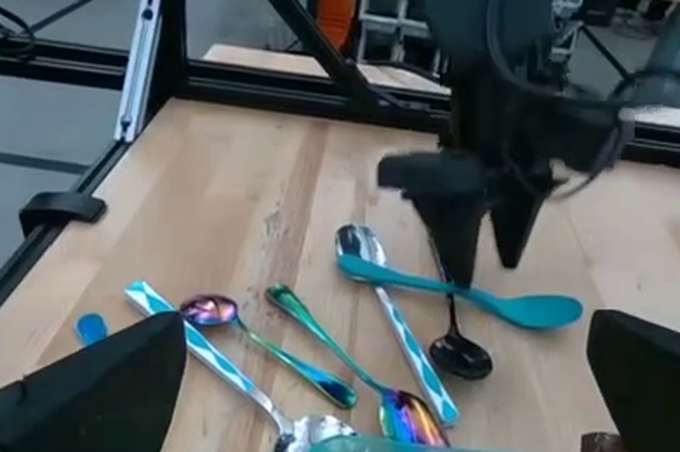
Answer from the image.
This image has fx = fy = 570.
Q: Would a small leftward shift of the gripper, as seen by the wrist camera, take it toward or away from the teal-and-white handle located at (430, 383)?
A: away from
Q: If this photo were flipped vertically, would the teal-and-white handle appear on the left or right side of the gripper?
A: right
